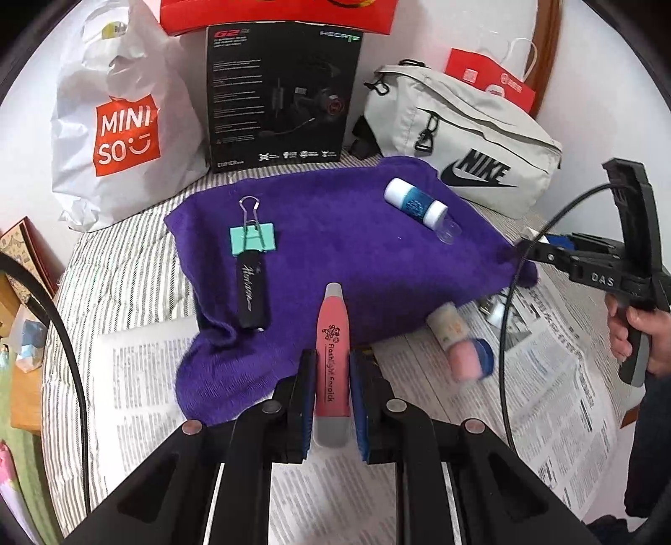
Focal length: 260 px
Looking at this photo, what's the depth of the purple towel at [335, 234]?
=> Approximately 10.6 in
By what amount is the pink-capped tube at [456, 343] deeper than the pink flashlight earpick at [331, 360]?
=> Approximately 2.8 in
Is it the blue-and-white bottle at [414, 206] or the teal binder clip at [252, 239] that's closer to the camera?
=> The teal binder clip
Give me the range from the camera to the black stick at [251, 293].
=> Approximately 7.8 in
